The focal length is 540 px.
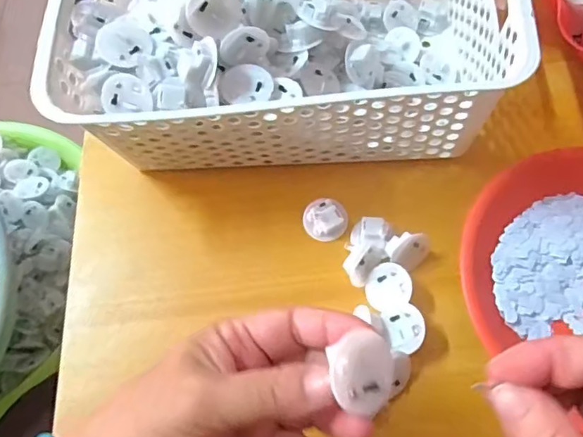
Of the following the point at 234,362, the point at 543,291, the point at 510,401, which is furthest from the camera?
the point at 543,291

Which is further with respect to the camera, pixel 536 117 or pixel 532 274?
pixel 536 117

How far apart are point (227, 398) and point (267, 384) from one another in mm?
17

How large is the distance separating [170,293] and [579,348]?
0.277 meters

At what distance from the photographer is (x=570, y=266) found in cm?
37.0

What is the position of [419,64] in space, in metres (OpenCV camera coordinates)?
(0.104, -0.125, 0.423)

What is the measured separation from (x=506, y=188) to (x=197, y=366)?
249 mm

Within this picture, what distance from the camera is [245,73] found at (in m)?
0.342

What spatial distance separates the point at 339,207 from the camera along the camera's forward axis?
39.7cm

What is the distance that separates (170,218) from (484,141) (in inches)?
9.88

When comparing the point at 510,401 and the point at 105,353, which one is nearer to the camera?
the point at 510,401

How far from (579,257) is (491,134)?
4.52 inches

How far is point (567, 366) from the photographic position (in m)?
0.194

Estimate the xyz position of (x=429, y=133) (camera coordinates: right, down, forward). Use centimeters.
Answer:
(9.6, -6.0, 36.7)

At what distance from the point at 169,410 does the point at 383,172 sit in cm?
25.4

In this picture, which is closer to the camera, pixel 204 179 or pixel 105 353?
pixel 105 353

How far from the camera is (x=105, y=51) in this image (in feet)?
1.084

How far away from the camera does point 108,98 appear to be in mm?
334

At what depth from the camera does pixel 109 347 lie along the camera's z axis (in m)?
0.379

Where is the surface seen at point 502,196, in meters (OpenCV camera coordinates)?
(0.151, -0.016, 0.375)

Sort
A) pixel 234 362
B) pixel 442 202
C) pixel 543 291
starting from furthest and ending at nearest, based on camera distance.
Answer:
pixel 442 202 > pixel 543 291 > pixel 234 362

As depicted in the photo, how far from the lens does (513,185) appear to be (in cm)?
37.7

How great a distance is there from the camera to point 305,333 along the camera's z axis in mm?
252
